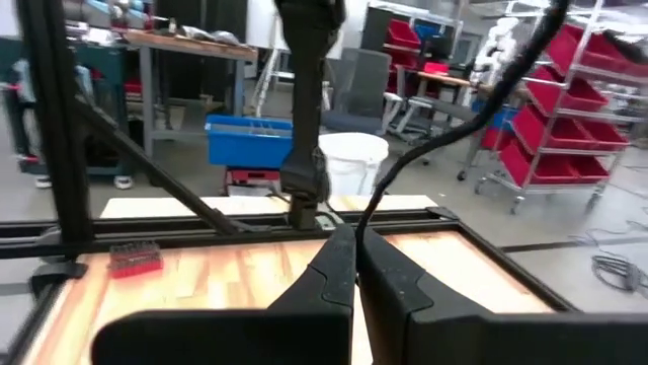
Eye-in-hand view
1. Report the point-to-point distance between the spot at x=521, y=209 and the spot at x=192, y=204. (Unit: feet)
Estimated: 10.3 feet.
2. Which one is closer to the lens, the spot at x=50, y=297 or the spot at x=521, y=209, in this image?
That would be the spot at x=50, y=297.
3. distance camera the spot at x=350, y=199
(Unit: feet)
The camera is 2.7 feet from the spot at x=350, y=199.
